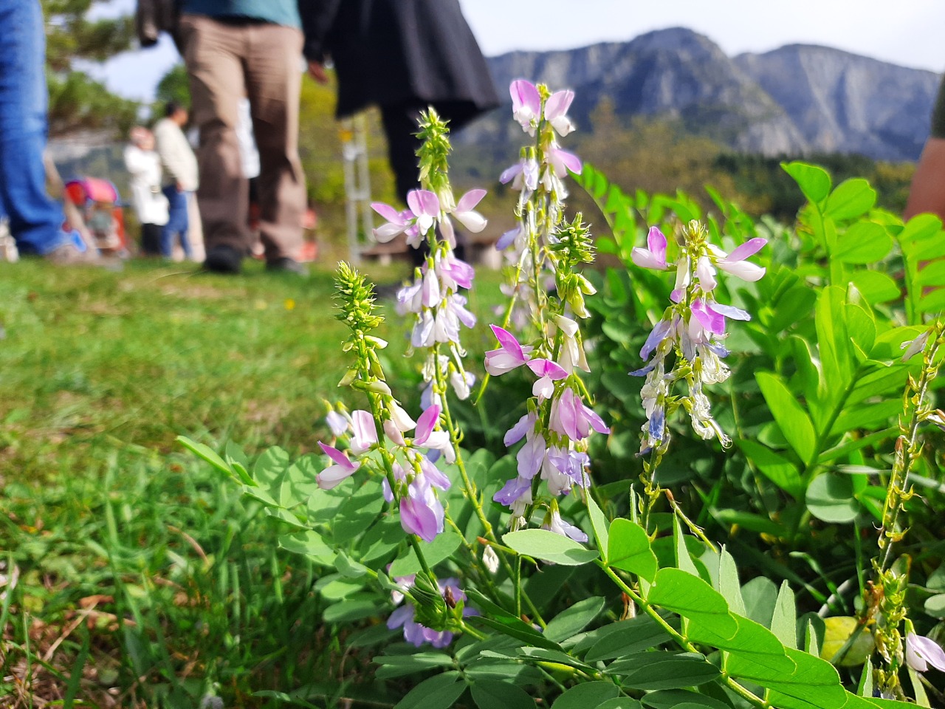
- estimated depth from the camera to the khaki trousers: 10.5 feet
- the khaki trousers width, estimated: 1.1 feet
